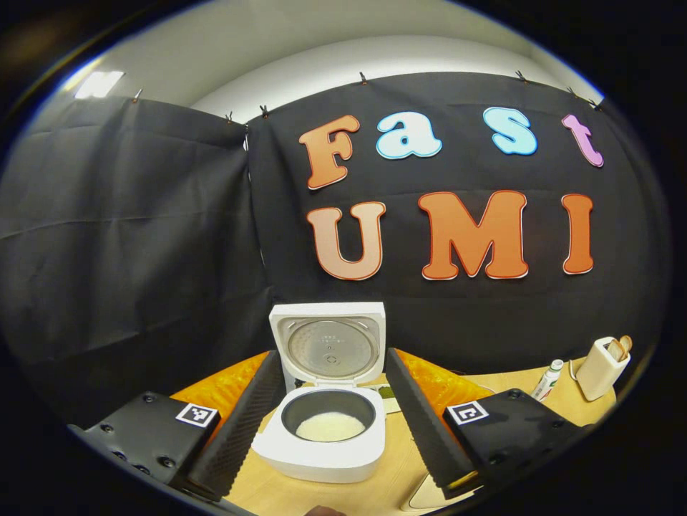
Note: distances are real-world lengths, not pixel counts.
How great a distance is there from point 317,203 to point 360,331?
0.627 metres

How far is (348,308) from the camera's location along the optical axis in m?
0.419

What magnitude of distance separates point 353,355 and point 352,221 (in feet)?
1.741

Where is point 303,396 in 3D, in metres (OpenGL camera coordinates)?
(-0.092, -0.380, -0.454)

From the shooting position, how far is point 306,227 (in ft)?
3.101

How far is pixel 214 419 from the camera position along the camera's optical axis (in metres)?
0.056

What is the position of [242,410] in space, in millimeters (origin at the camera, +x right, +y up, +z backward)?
(-43, -76, -72)

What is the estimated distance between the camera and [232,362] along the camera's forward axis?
30.82 inches

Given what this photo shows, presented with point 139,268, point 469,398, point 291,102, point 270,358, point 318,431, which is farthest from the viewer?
point 291,102

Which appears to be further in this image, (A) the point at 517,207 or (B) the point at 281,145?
(B) the point at 281,145

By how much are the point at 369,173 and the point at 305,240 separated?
411mm

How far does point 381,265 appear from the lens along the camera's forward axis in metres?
0.785

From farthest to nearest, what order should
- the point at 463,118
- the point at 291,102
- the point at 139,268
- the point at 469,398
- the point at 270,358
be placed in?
the point at 291,102 > the point at 463,118 > the point at 139,268 > the point at 270,358 > the point at 469,398

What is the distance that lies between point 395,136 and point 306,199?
17.93 inches

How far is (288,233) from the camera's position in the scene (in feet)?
3.248

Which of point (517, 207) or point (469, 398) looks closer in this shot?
point (469, 398)

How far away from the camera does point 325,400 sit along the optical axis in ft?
1.569

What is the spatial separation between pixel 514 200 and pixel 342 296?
2.437 ft

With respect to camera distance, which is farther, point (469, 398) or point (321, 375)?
point (321, 375)

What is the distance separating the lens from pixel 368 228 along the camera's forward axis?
0.785 meters

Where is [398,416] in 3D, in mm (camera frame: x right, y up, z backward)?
(163, -498, -486)

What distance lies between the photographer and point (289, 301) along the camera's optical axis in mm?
1044

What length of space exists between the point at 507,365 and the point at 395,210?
77.7cm
